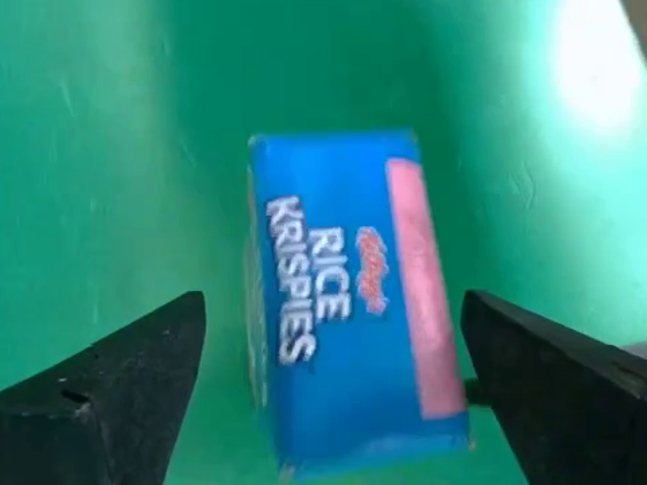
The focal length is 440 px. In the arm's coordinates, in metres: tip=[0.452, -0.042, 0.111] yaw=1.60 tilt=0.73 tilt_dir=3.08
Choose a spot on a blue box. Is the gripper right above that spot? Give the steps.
Blue box: pixel (347, 284)
Going straight down, the gripper lands at: (344, 316)
Error right in the image ≈ -0.003 m
Error up in the image ≈ 0.002 m
Image right, in the arm's axes = (cos(yaw), sin(yaw)) = (cos(1.60), sin(1.60)) = (-0.029, 1.000)
Image up, in the arm's axes = (-sin(yaw), cos(yaw)) = (-1.000, -0.029)
Move = error right * image right + error up * image up = -0.003 * (-0.029, 1.000) + 0.002 * (-1.000, -0.029) = (-0.002, -0.003) m
Target = tip + move = (0.452, -0.042) + (-0.002, -0.003) = (0.450, -0.045) m
Length of the move = sqrt((-0.002)^2 + (-0.003)^2) = 0.004 m
Lined up (within 0.02 m)? 0.004 < 0.02, so yes
